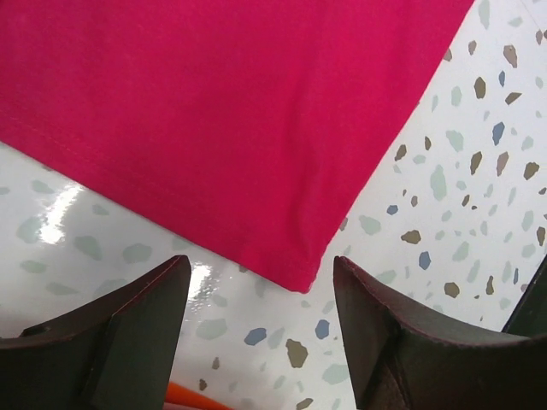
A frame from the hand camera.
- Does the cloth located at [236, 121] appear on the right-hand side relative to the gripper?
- No.
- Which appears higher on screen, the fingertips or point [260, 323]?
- The fingertips.
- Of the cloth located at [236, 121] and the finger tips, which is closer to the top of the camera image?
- The cloth located at [236, 121].
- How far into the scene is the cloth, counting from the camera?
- 19.4 centimeters.
